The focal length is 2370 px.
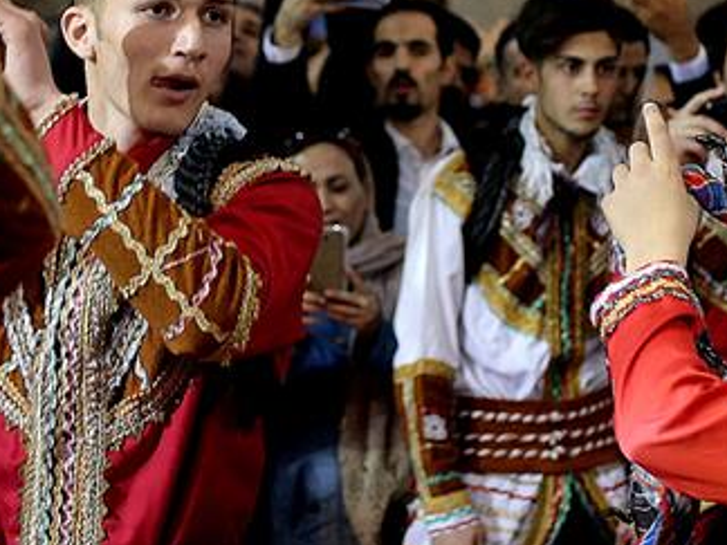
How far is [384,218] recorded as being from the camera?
528cm

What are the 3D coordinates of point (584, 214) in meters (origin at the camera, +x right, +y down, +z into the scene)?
(0.39, -0.10, 4.20)

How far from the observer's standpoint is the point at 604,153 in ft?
13.8

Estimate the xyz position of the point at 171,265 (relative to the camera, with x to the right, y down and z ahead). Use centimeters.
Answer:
(-22, -1, 272)

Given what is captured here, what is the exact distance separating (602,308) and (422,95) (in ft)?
10.00

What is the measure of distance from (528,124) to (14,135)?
2.62m

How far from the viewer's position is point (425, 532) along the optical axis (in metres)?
4.17

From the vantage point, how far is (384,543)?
14.4ft

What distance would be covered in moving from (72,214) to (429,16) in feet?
9.82

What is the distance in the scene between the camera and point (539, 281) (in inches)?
163

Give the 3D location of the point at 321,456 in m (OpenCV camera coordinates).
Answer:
(-0.08, 0.35, 4.48)

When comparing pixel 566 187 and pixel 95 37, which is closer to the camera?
pixel 95 37

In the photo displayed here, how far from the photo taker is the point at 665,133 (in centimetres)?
260

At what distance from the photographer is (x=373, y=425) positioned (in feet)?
14.7

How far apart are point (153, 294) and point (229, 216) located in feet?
0.79

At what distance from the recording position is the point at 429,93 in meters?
5.55

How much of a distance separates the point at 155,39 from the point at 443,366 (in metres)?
1.31

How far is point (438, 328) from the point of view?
13.6 ft

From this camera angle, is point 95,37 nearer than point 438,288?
Yes

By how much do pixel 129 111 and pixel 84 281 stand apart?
27 cm

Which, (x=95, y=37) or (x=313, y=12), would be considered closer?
(x=95, y=37)
